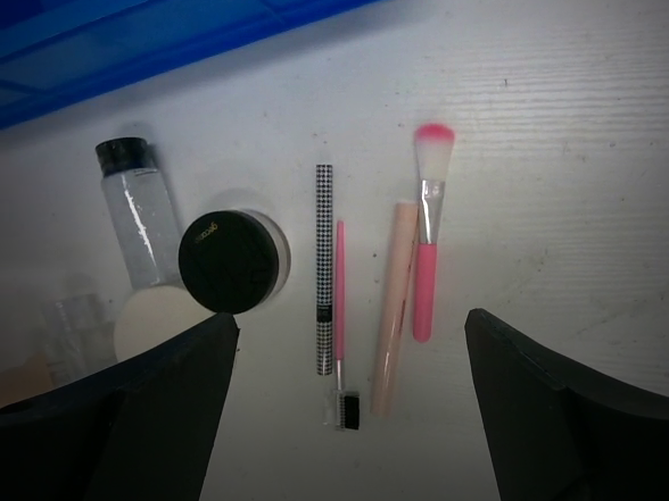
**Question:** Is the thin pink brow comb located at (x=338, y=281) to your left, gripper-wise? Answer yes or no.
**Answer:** yes

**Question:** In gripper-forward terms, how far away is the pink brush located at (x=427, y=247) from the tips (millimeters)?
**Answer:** 88mm

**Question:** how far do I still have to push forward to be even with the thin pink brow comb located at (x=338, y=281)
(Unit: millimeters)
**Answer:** 85mm

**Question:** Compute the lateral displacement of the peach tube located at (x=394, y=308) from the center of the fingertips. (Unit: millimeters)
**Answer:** 22mm to the right

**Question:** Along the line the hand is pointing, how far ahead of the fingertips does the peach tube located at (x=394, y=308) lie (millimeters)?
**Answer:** 67mm

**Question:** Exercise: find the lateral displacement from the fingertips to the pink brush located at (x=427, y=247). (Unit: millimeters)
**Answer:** 40mm to the right

